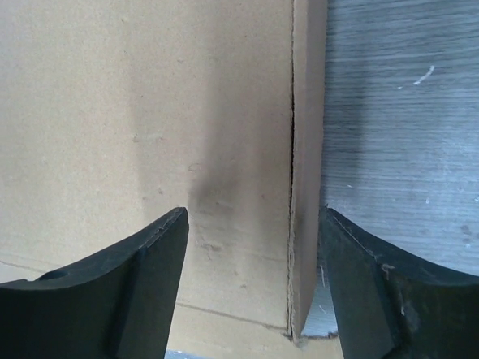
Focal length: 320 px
To bring the tool in line with the cardboard at (147,87), nudge it left.
Along the gripper's pointing direction, the cardboard at (147,87) lies ahead of the fingertips by 0.044 metres.
